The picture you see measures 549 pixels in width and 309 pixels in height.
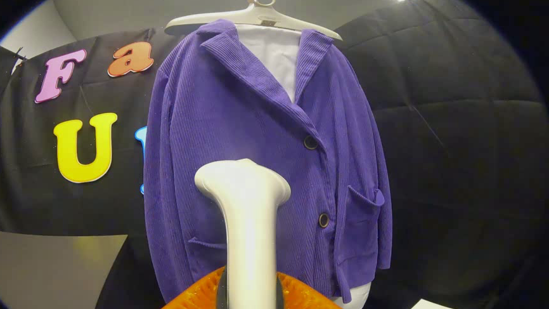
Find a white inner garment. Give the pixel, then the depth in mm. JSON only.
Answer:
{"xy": [277, 56], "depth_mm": 325}

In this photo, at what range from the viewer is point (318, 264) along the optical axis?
25.8 cm

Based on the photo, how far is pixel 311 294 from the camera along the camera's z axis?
3.53 inches

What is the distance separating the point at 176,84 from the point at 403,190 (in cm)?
77.2

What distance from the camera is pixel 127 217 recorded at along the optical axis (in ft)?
2.082

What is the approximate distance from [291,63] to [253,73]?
0.097 meters

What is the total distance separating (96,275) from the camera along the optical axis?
14.1 centimetres

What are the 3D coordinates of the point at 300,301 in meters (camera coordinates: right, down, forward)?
(0.017, 0.087, 0.083)

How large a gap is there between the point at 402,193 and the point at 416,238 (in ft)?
0.657

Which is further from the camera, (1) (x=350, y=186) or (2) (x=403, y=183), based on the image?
(2) (x=403, y=183)

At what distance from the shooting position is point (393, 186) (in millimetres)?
693

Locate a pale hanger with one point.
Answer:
[251, 16]

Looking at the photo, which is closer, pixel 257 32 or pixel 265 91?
pixel 265 91

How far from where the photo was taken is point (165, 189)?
230 mm

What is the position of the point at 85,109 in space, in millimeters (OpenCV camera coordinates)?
(-767, -260, 578)

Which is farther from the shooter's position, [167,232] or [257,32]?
[257,32]

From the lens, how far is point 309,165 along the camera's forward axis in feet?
0.942

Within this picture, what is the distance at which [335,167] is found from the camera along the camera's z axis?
0.994 feet

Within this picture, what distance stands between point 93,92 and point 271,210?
0.960 m

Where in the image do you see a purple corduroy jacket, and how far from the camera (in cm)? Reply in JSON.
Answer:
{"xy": [245, 135], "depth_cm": 27.0}
